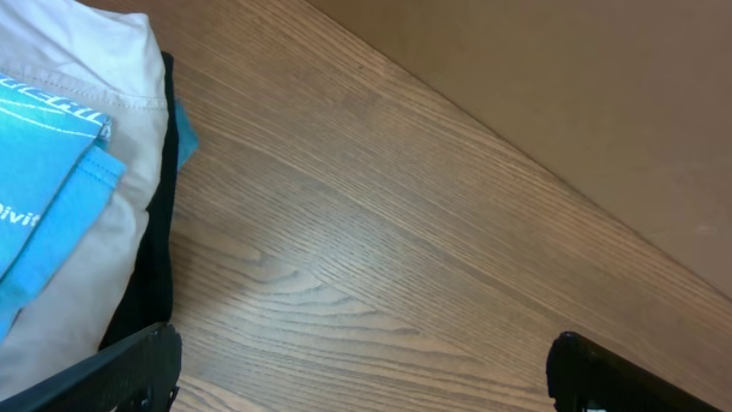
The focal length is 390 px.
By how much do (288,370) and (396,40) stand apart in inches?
13.70

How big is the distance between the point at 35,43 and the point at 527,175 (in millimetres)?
480

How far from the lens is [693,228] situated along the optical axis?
19.27 inches

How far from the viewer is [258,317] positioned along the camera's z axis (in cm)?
36.3

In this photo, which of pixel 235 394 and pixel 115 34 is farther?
pixel 235 394

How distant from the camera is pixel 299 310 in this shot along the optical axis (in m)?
0.376

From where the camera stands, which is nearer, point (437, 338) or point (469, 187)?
point (437, 338)

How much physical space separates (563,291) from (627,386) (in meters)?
0.480

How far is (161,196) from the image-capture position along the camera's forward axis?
0.281 metres

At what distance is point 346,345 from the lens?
38.9cm

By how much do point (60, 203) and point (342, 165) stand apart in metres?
0.249

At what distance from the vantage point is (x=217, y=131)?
0.368 meters

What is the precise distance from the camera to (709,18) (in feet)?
0.859

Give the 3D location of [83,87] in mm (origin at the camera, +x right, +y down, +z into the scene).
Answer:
(-159, -67, 217)

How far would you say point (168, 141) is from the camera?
0.920ft

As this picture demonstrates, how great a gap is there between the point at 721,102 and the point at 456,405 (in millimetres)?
375

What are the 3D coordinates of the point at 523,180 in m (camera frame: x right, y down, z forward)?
(0.199, -0.032, 0.491)

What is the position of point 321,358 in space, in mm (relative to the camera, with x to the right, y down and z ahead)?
(-44, 148, 379)

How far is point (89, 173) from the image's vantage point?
212 mm

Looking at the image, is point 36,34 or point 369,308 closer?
point 36,34

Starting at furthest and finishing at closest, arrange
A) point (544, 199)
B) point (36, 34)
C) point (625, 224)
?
point (625, 224)
point (544, 199)
point (36, 34)

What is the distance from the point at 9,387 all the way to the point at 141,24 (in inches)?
8.57

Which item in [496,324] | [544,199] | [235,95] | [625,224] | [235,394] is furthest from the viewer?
[625,224]
